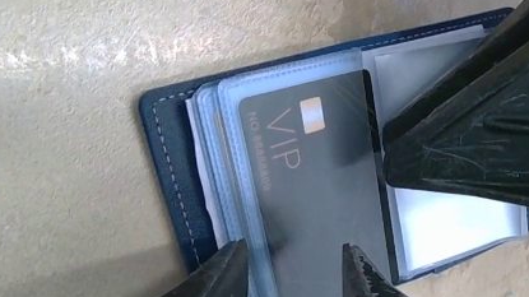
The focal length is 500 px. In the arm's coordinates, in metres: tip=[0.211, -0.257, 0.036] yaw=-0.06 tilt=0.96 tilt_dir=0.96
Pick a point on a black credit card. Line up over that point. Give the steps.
Black credit card: at (312, 207)
Where the gripper would land: (270, 246)
Error right in the picture ≈ 0.015 m
Error up in the picture ≈ 0.011 m
Picture right, in the arm's axes = (cos(yaw), sin(yaw)) = (cos(-0.06), sin(-0.06)) = (0.998, -0.060)
Picture up, in the arm's axes = (-sin(yaw), cos(yaw)) = (0.060, 0.998)
Move = error right * picture right + error up * picture up = 0.015 * (0.998, -0.060) + 0.011 * (0.060, 0.998) = (0.016, 0.010) m
New position = tip + move = (0.211, -0.257) + (0.016, 0.010) = (0.227, -0.247) m
Length of the move = sqrt(0.016^2 + 0.010^2) = 0.019 m
Lined up already (within 0.02 m)? 0.019 < 0.02, so yes
